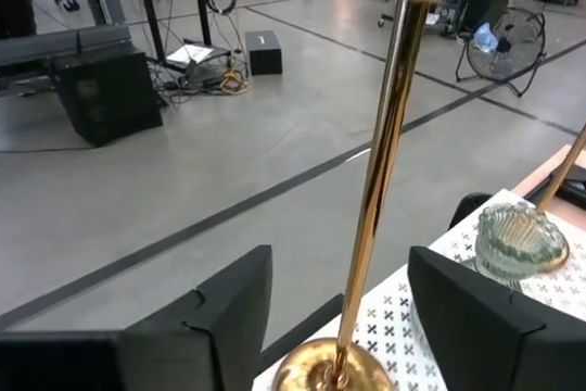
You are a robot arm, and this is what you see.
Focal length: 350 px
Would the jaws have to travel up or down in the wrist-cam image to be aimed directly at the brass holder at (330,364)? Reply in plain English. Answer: Down, toward the brass holder at (330,364).
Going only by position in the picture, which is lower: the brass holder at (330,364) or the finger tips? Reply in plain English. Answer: In the picture, the brass holder at (330,364) appears lower than the finger tips.
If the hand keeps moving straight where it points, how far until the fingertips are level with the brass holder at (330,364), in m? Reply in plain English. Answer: The brass holder at (330,364): 0.052 meters.
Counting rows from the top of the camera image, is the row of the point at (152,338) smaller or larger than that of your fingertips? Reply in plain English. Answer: The row number is larger for the point at (152,338).
